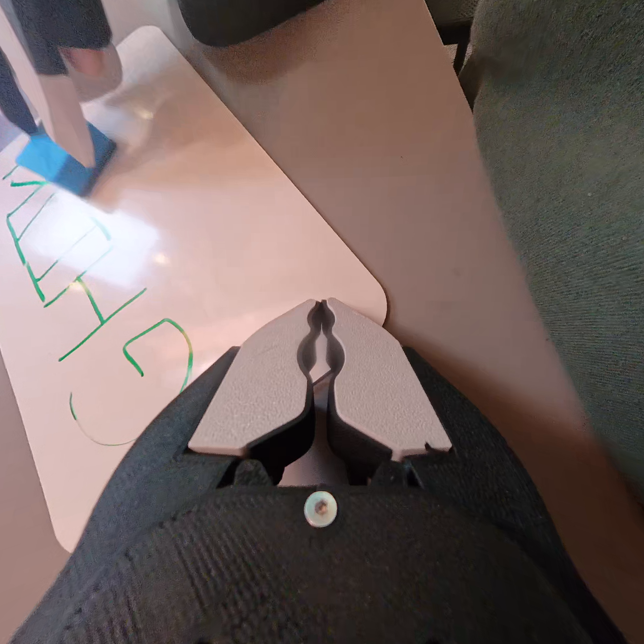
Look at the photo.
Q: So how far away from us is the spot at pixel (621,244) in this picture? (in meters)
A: 0.084 meters
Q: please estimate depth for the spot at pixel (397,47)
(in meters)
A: 0.171 meters
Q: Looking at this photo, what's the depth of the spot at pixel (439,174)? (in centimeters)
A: 14.9 centimeters
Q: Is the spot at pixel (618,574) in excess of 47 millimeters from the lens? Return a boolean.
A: true
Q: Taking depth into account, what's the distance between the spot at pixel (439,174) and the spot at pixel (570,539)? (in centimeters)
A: 17.6 centimeters
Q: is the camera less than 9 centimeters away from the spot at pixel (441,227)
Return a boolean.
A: false
